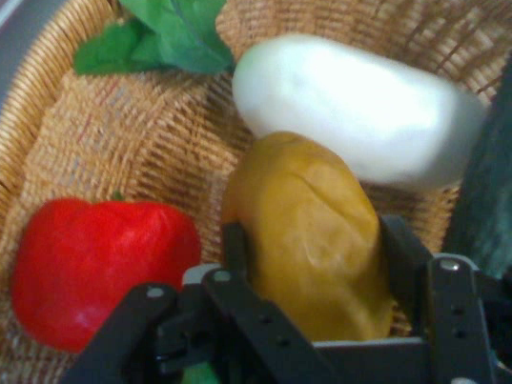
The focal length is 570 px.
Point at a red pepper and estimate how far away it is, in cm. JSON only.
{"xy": [102, 265], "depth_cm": 22.1}
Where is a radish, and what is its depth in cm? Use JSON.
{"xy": [360, 108], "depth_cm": 25.6}
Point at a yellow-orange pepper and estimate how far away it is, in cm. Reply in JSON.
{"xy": [311, 232], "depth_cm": 16.8}
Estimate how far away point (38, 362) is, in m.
0.267
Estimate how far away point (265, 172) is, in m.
0.188
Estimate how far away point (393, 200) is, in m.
0.299
